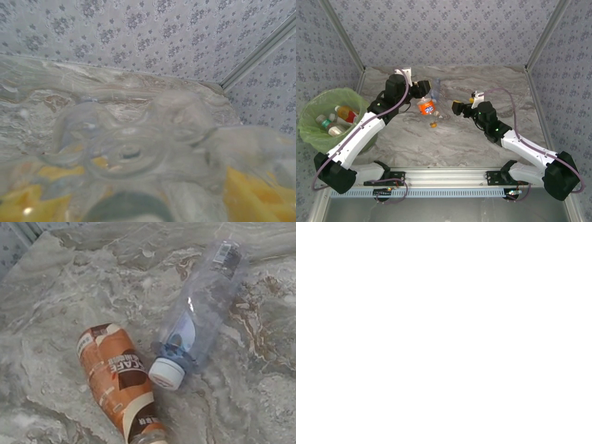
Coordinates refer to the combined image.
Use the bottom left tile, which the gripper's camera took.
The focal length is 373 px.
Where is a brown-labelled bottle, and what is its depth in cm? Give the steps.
Pixel: (116, 379)
Edge pixels: (105, 412), (153, 389)
Span in pixels = sqrt((153 - 105)**2 + (412 - 389)**2) = 53 px
True span ~ 4.9 cm
Distance from the camera = focal length * true span / span in pixels = 373 * 4.9 / 53 = 34.5 cm
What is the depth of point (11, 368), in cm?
51.9
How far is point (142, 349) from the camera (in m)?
0.440
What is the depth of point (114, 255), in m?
0.616
